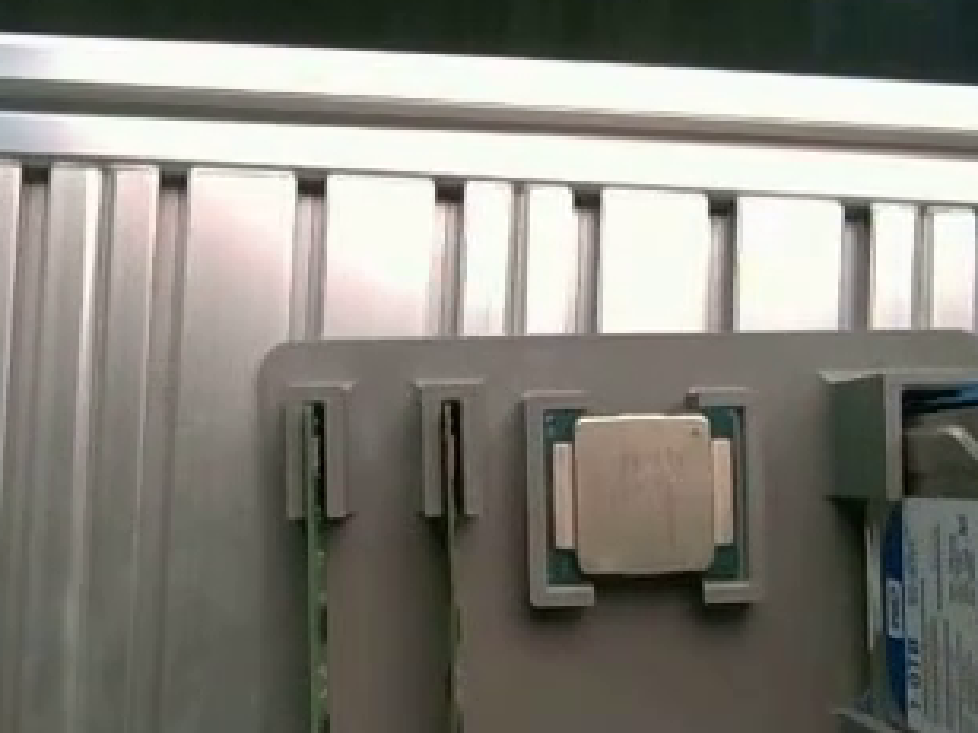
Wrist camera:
Q1. In a horizontally flipped print of this photo, which half, left or right, should you tell a friend to check for the square silver-capped processor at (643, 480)?
(a) left
(b) right
A1. (a) left

Q2. Rotate the picture 90 degrees clockwise: which edge, top or bottom, is the square silver-capped processor now closer to?
(a) top
(b) bottom
A2. (b) bottom

